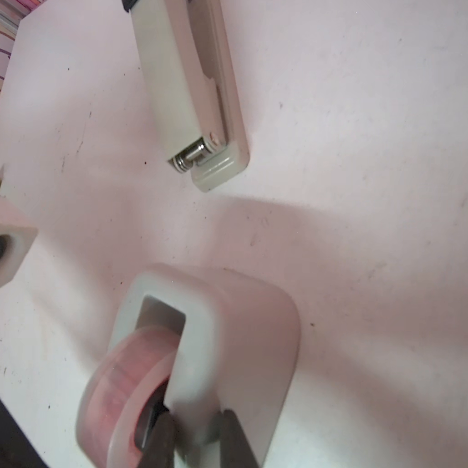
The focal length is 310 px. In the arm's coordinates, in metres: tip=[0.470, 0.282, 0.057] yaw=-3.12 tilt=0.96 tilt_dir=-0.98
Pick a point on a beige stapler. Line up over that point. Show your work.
Beige stapler: pixel (187, 86)
Spot straight below the gripper: (250, 415)
Error right in the picture ≈ -0.012 m
Error up in the picture ≈ 0.132 m
Picture right, in the arm's axes = (cos(yaw), sin(yaw)) = (cos(-3.12), sin(-3.12)) = (-1.000, -0.022)
Picture up, in the arm's axes = (-sin(yaw), cos(yaw)) = (0.022, -1.000)
Move = error right × picture right + error up × picture up = -0.012 × (-1.000, -0.022) + 0.132 × (0.022, -1.000) = (0.015, -0.132) m
Target = tip + move = (0.470, 0.282) + (0.015, -0.132) = (0.485, 0.150) m
Distance to move = √(0.015² + (-0.132)²) = 0.133 m
Lined up to begin with (within 0.02 m)? 0.133 ≥ 0.02, so no
